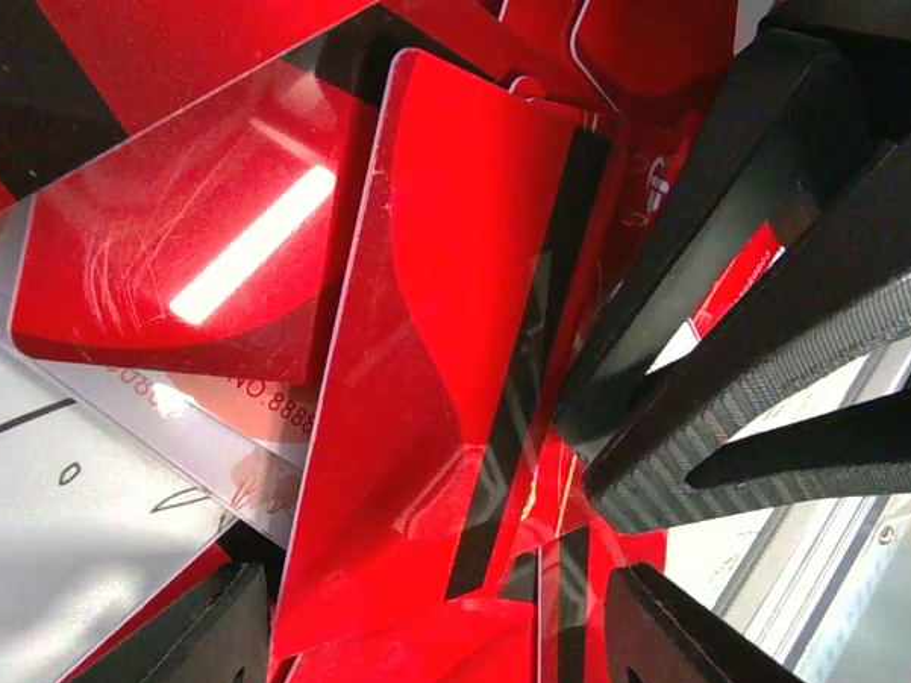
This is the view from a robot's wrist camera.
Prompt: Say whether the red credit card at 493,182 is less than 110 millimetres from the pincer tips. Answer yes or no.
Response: yes

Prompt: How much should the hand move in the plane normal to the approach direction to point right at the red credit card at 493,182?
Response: right: 8 millimetres, then up: 55 millimetres

